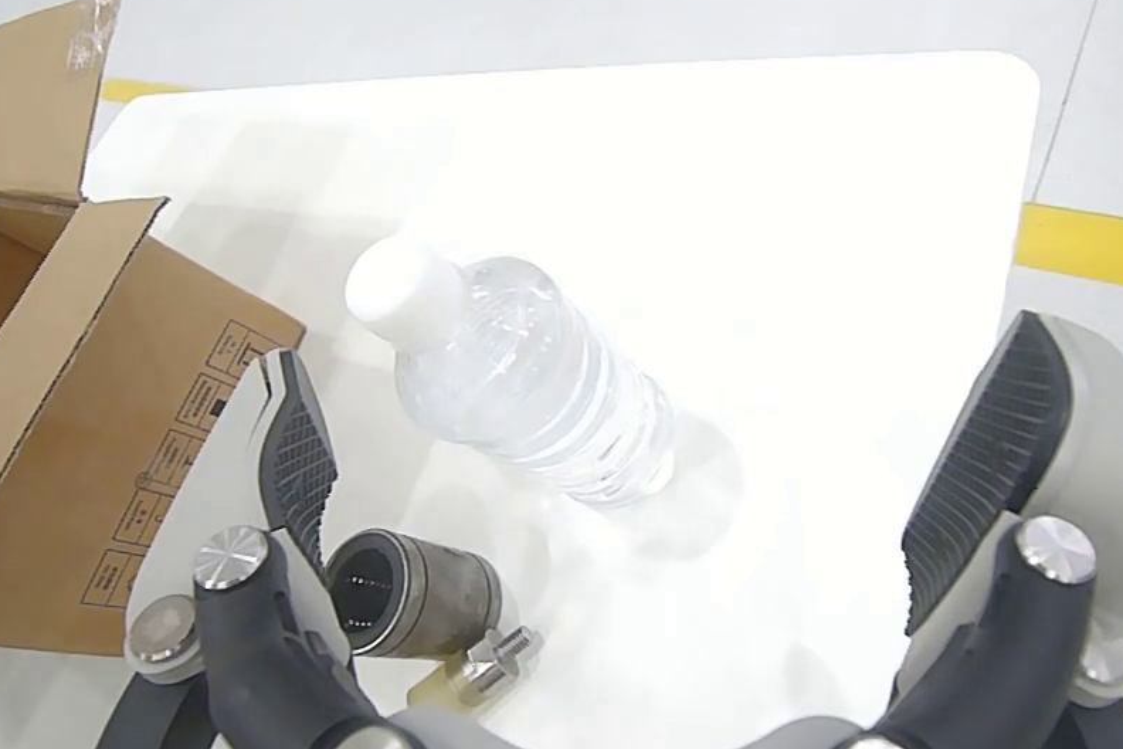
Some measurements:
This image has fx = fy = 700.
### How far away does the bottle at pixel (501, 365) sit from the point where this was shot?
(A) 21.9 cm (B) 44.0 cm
(A)

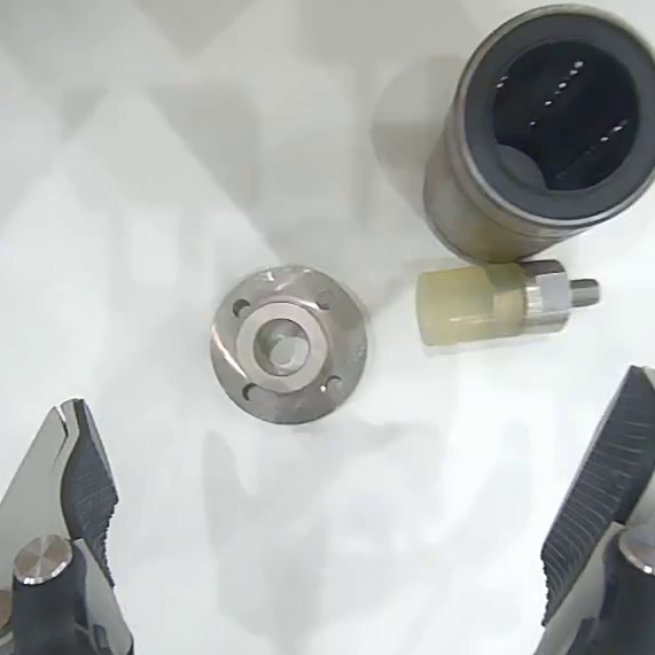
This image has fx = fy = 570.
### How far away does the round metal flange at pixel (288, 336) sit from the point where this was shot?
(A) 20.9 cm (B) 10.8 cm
(A)

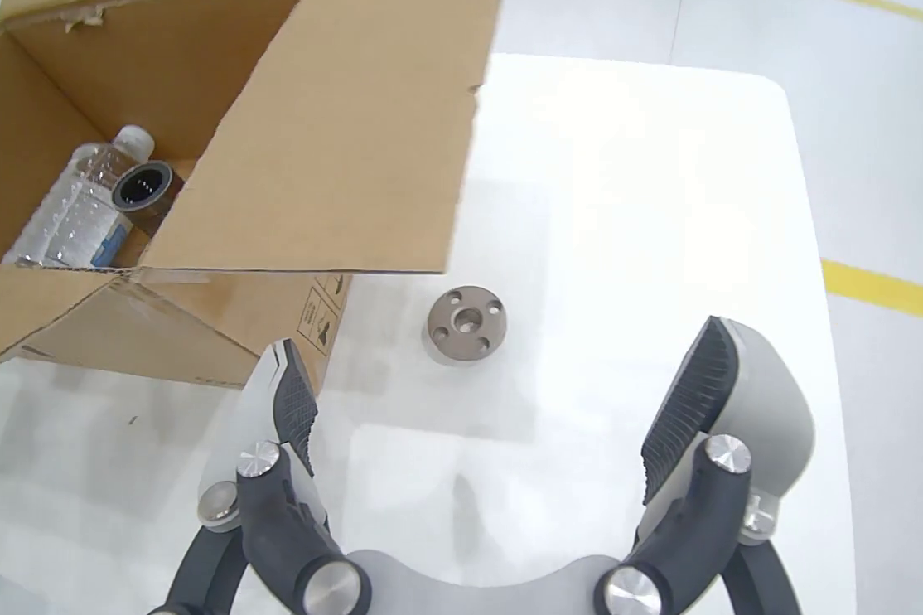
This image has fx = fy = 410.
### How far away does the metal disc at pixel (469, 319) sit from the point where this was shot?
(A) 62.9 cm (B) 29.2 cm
(B)

